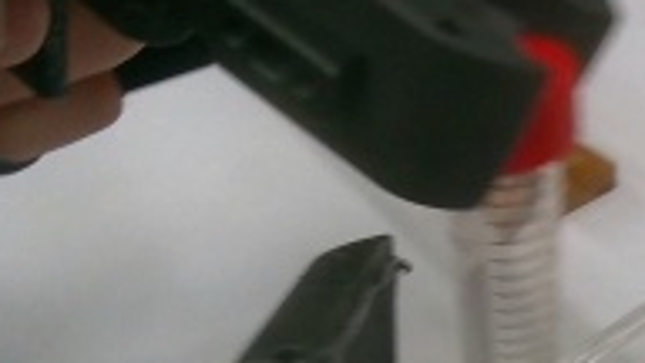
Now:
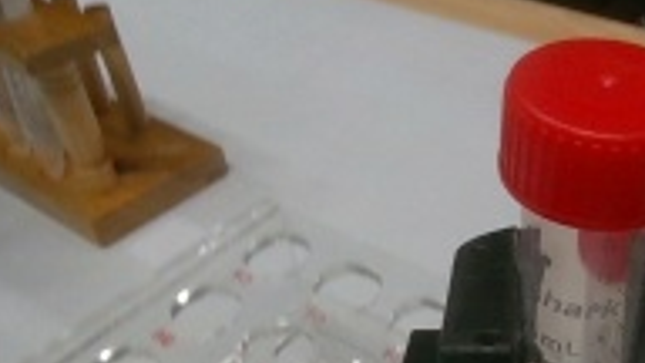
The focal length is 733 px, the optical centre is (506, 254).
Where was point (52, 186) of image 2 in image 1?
hidden
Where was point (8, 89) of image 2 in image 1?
hidden
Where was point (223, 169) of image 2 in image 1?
[613, 184]
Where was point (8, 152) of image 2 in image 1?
hidden
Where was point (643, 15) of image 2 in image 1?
out of view
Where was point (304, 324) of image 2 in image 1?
out of view
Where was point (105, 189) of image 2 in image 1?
hidden
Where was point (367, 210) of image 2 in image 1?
out of view
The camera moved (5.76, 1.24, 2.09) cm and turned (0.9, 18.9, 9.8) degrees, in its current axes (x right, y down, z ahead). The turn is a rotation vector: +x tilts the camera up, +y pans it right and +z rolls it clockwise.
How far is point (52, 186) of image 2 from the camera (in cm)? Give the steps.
Match in image 1: hidden, so can't triangulate
Estimated depth ≈ 31.2 cm
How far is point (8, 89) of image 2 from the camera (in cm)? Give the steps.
Match in image 1: hidden, so can't triangulate
Estimated depth ≈ 29.4 cm
